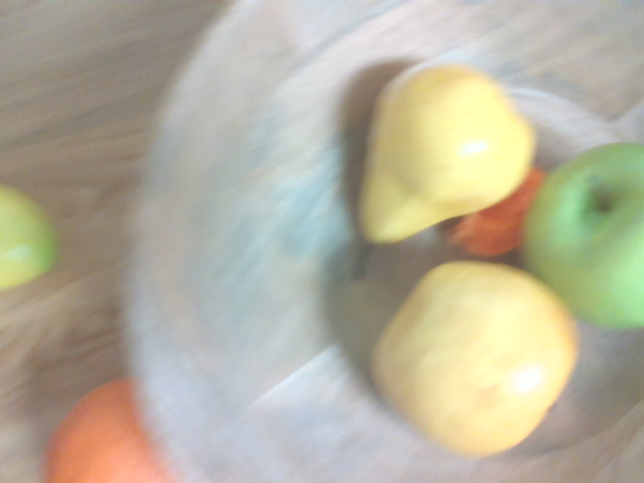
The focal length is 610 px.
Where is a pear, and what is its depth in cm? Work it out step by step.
Pixel: (443, 151)
Endpoints: (407, 72), (460, 214)
Span in pixels = √((460 − 407)² + (214 − 72)²) = 152 px
Physical span ≈ 6.7 cm
Distance from the camera = focal length × physical span ÷ span in pixels = 610 × 6.7 ÷ 152 = 26.9 cm
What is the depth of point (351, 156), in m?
0.290
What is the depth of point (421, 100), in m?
0.250
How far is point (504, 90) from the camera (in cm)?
30.5
